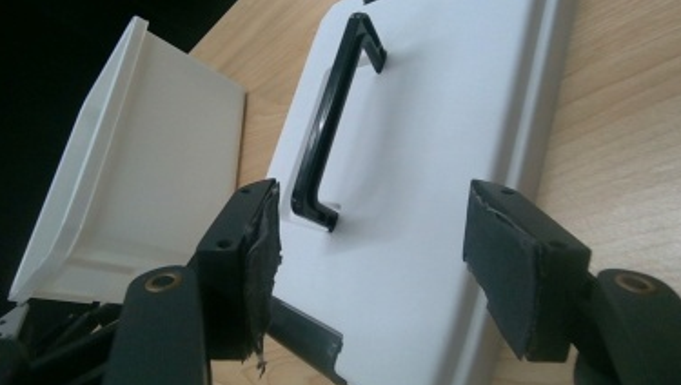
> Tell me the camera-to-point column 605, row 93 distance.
0.163 m
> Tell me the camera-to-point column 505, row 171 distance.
0.160 m
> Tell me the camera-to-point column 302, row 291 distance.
0.215 m
